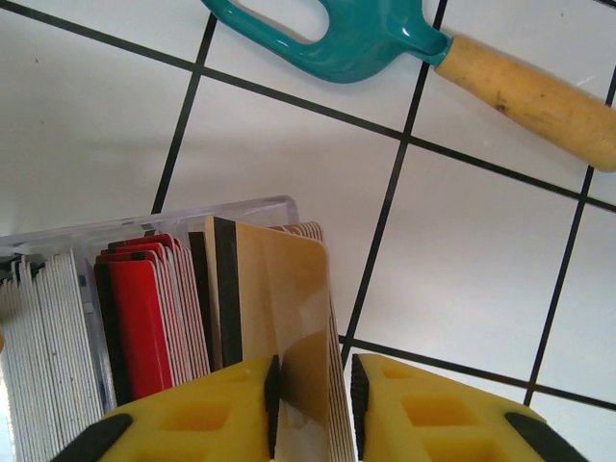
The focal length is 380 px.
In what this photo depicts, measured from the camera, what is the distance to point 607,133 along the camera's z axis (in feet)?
0.553

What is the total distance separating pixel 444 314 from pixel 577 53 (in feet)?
0.490

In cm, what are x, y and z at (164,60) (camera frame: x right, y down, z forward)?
(-6.3, -7.6, 16.5)

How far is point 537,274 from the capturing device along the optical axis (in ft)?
0.628

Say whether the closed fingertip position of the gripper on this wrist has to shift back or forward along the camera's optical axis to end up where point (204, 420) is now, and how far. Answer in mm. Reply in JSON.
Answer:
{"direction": "back", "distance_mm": 23}

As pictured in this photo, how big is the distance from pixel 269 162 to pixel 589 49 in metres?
0.174

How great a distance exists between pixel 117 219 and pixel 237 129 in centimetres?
6.5

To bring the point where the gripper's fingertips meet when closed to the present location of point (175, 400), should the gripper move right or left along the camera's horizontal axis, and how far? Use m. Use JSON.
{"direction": "left", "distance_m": 0.026}

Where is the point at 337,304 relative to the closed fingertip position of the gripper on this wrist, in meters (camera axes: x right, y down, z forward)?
(0.012, -0.002, 0.085)

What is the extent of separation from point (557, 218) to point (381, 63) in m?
0.119

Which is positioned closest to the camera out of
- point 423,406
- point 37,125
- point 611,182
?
point 423,406

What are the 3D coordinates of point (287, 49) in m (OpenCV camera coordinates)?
(-0.009, -0.080, 0.164)

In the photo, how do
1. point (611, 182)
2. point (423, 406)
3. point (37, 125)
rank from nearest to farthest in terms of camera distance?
point (423, 406), point (37, 125), point (611, 182)

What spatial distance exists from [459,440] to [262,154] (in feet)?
0.460

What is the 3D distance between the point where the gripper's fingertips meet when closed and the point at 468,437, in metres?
0.043

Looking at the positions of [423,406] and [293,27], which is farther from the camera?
[293,27]

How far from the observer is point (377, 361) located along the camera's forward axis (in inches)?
3.27

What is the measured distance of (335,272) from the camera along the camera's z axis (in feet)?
0.582

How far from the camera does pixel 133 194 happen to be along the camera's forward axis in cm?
16.5

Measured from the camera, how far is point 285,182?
0.568 ft

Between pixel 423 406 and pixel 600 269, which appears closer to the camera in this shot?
pixel 423 406

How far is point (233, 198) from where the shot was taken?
17.0cm

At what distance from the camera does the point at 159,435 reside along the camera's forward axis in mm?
58

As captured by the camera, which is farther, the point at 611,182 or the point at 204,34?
the point at 611,182

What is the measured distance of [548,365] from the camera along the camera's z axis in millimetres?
194

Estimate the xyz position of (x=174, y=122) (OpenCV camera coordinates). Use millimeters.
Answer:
(-58, -49, 166)

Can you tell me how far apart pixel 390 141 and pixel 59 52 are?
149mm
